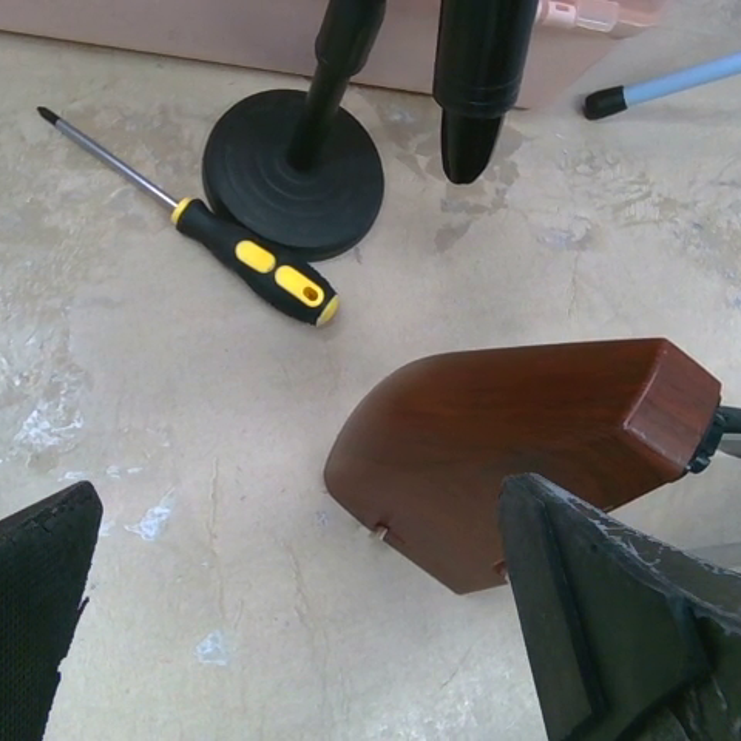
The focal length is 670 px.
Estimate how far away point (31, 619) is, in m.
0.111
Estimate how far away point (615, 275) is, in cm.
45.0
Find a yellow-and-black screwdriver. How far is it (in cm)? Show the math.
Position in the image: (286, 281)
Opposite edges: (61, 132), (334, 314)
Apparent size = sqrt((334 - 61)^2 + (314 - 132)^2) = 328 px
True size: about 18.7 cm
Depth = focal length * true size / apparent size = 670 * 18.7 / 328 = 38.2 cm
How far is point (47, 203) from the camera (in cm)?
36.0
